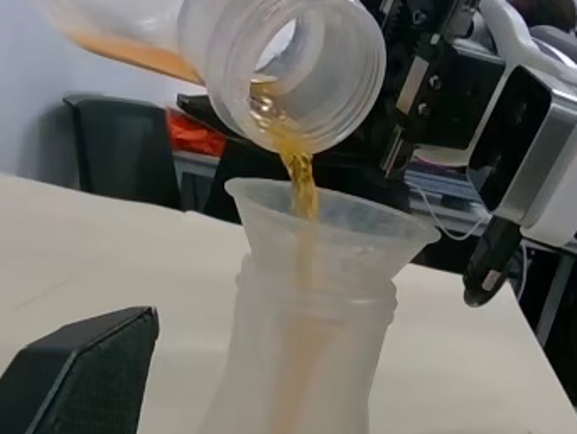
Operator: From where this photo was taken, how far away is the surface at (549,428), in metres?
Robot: 0.438 m, roughly.
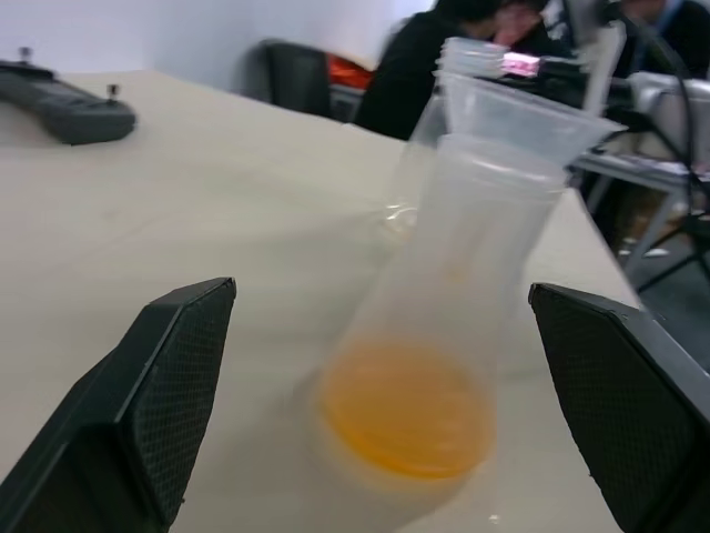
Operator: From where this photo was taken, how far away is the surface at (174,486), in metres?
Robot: 0.068 m, roughly.
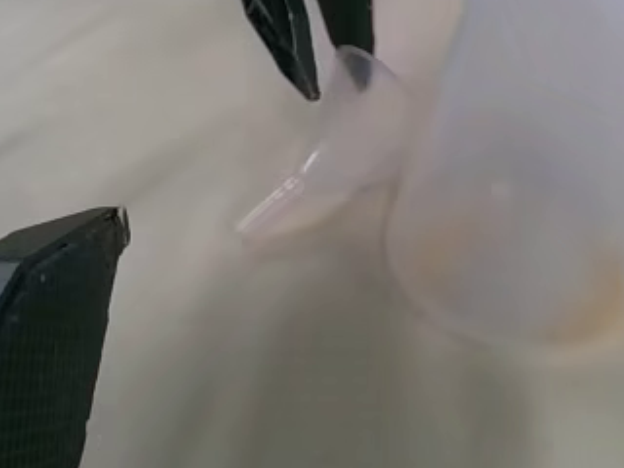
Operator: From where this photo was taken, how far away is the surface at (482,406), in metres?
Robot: 0.229 m, roughly.
